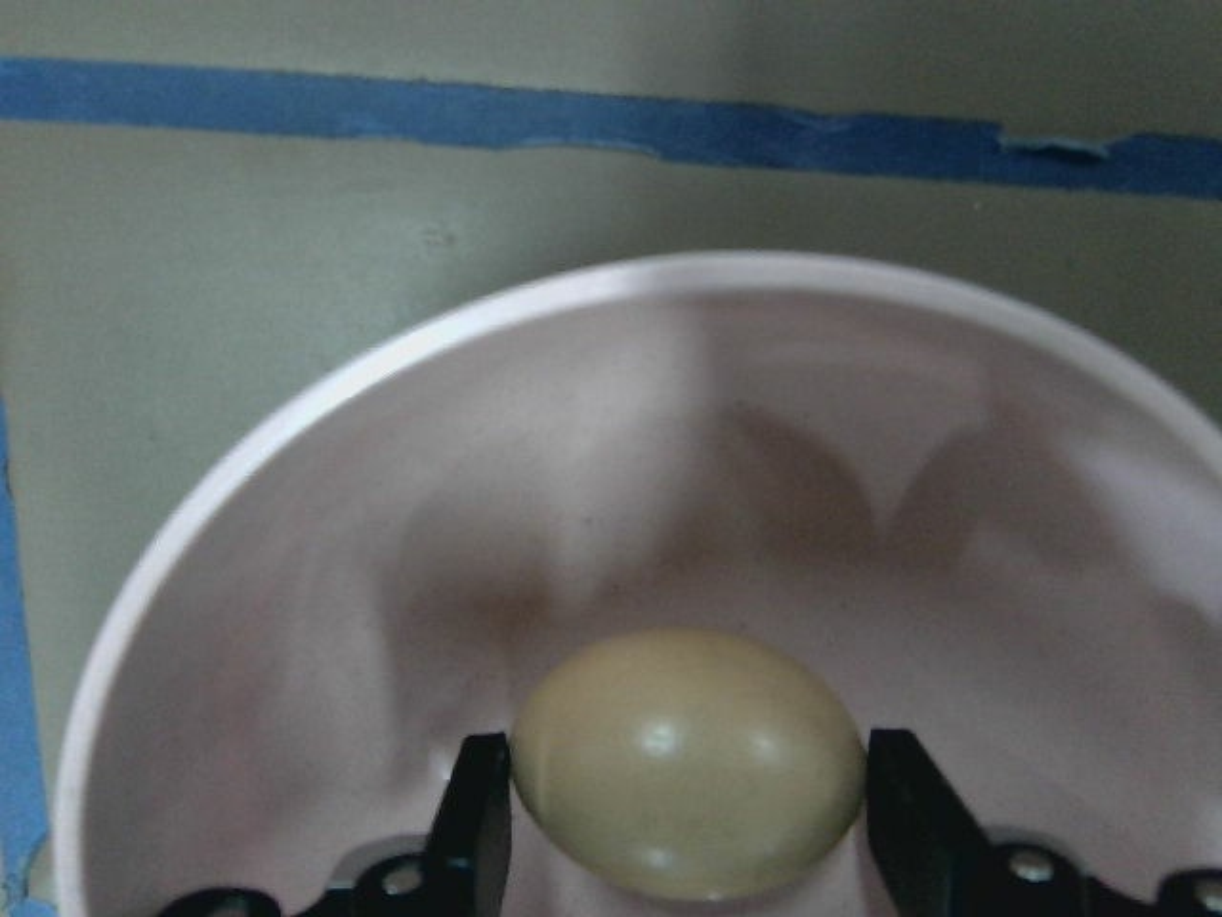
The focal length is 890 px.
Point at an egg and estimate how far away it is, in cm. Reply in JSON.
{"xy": [686, 759], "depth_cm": 12.8}
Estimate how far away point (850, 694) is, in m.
0.162
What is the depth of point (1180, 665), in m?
0.113
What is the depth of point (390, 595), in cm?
14.7
